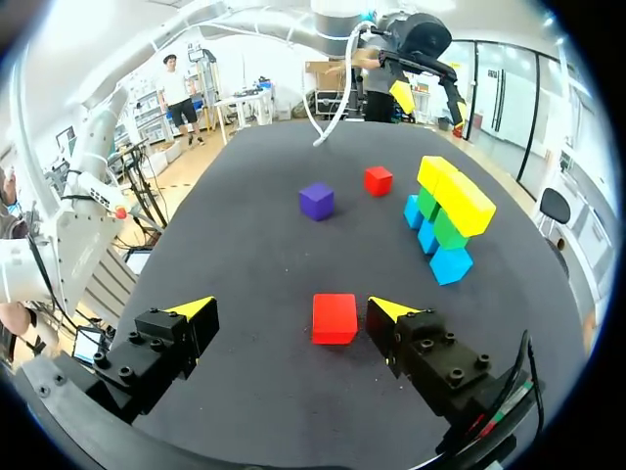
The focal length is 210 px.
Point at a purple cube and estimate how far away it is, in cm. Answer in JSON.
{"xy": [316, 198], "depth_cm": 23.1}
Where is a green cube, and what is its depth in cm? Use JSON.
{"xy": [448, 237], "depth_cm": 15.4}
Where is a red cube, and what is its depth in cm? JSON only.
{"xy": [334, 308], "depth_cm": 13.2}
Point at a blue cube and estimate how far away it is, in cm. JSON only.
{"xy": [451, 264], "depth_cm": 15.1}
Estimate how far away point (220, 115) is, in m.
1.88
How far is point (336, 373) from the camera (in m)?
0.12
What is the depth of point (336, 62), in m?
2.73
